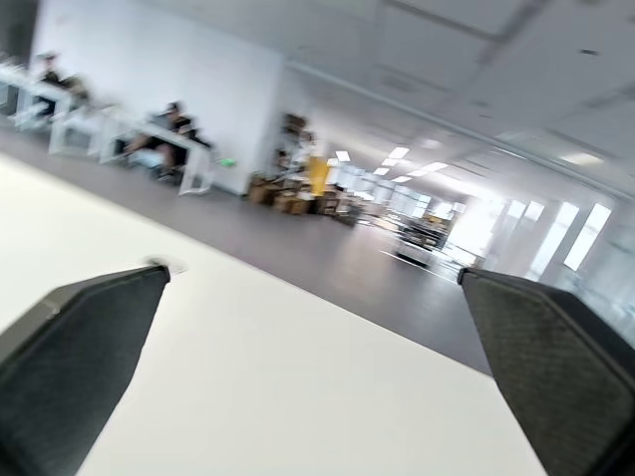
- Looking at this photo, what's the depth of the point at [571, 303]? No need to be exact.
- 6 cm
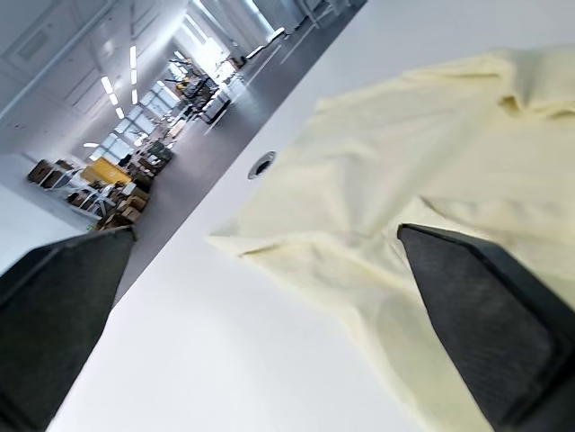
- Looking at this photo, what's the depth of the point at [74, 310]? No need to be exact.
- 7 cm
